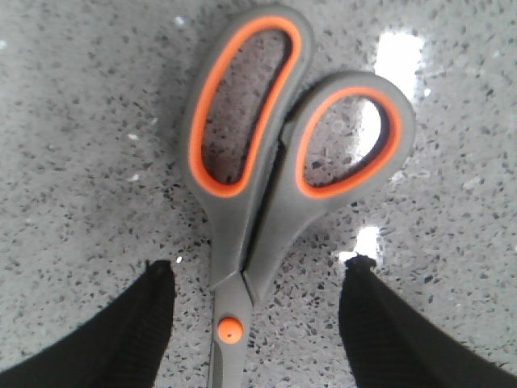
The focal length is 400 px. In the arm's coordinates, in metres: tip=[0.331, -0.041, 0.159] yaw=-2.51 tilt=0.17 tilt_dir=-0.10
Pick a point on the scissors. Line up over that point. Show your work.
Scissors: pixel (257, 213)
Where the gripper would land: (268, 241)
Error right in the image ≈ -0.005 m
Error up in the image ≈ 0.010 m
Image right, in the arm's axes = (cos(yaw), sin(yaw)) = (cos(-2.51), sin(-2.51)) = (-0.807, -0.590)
Image up, in the arm's axes = (-sin(yaw), cos(yaw)) = (0.590, -0.807)
Move = error right * image right + error up * image up = -0.005 * (-0.807, -0.590) + 0.010 * (0.590, -0.807) = (0.010, -0.005) m
Target = tip + move = (0.331, -0.041) + (0.010, -0.005) = (0.341, -0.046) m
Distance to move = sqrt(0.010^2 + (-0.005)^2) = 0.011 m
Lined up already (within 0.02 m)? 0.011 < 0.02, so yes
